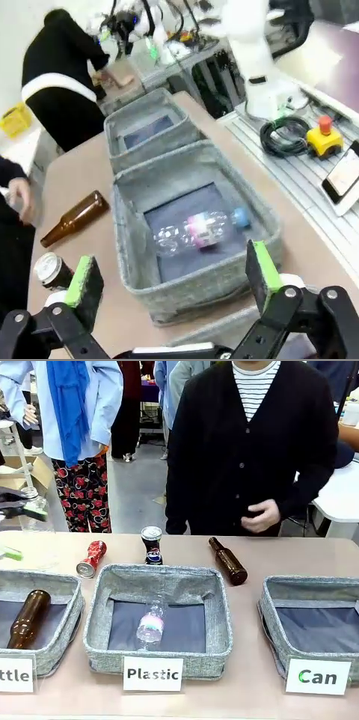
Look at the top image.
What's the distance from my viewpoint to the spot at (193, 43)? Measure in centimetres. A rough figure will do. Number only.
182
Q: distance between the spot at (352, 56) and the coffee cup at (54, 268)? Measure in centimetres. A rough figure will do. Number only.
114
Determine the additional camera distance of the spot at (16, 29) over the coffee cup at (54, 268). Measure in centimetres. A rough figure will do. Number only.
171
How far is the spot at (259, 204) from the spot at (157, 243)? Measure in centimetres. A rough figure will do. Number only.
21
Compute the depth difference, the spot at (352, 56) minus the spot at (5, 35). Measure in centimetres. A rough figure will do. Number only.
-125
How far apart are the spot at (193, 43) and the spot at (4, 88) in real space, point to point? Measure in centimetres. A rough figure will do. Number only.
192
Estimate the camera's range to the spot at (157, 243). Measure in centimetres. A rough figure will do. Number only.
49
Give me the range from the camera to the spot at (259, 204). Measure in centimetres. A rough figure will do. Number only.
39
